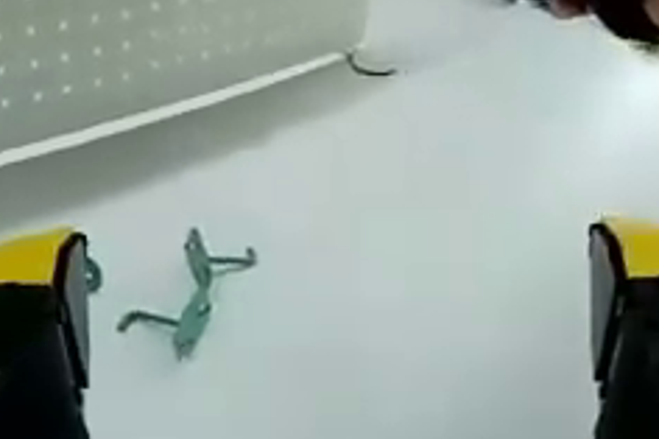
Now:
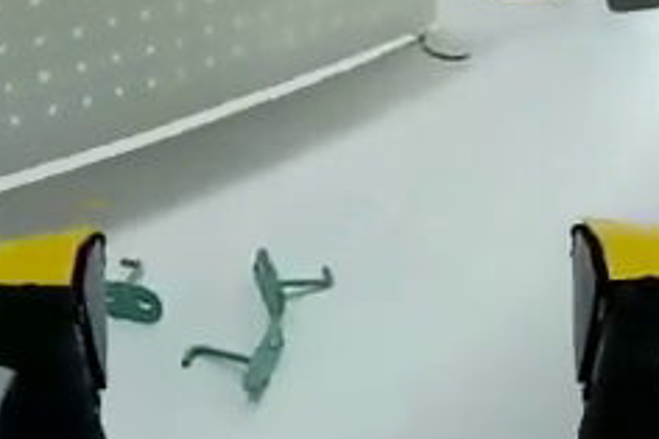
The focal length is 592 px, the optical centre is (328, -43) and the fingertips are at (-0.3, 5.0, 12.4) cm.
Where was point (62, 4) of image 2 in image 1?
[19, 4]
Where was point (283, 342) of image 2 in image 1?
[210, 309]
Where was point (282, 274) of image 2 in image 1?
[211, 251]
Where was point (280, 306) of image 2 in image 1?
[208, 279]
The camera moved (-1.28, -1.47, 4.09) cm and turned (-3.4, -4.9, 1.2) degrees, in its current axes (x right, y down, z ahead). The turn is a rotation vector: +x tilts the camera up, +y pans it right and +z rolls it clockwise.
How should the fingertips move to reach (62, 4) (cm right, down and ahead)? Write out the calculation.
Same point in image 1: (19, 4)
Lens distortion: too large to triangulate
Depth by eye: about 33.5 cm
Right of the camera: about -16.2 cm
Down from the camera: about 2.9 cm
From the fingertips = (right, down, depth) - fingertips = (-16.2, 2.9, 33.5) - (-0.3, 5.0, 12.4) = (-15.9, -2.1, 21.1) cm
If I closed now, would that point be between the fingertips? no
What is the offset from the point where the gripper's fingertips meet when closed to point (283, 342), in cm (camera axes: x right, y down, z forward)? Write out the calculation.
Same point in image 1: (210, 309)
Lens distortion: too large to triangulate
Depth by eye: about 24.3 cm
Right of the camera: about -2.2 cm
Down from the camera: about 18.7 cm
From the fingertips = (right, down, depth) - fingertips = (-2.2, 18.7, 24.3) - (-0.3, 5.0, 12.4) = (-1.9, 13.7, 11.9) cm
If I closed now, would that point be between the fingertips? no
